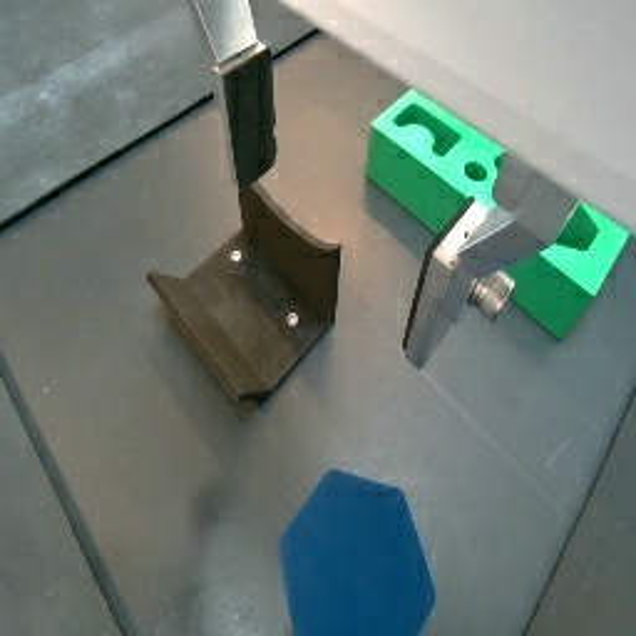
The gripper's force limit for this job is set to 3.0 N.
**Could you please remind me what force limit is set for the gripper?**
The gripper's force limit is set to 3.0 N.

**what is distance of the spot @ (252,311) to the camera
Report lengths in cm.**
34.0 cm

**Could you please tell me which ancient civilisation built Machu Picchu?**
The Inca.

**Looking from the camera, how much further away is the surface at (289,130) than the surface at (207,339) (cm)?**
16.4 cm

**how far is it the surface at (100,585) to the surface at (269,525)
Report lengths in cm.**
11.3 cm

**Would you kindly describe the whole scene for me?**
Two gripper fingers reach over a grey work surface. Between and below them is a black bracket-like holder with two screws, and a green block with shaped cut-outs sits to the right. A blue, many-sided piece lies at the bottom of the view.

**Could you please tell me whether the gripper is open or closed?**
It is open.

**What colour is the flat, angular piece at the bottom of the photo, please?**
Blue.

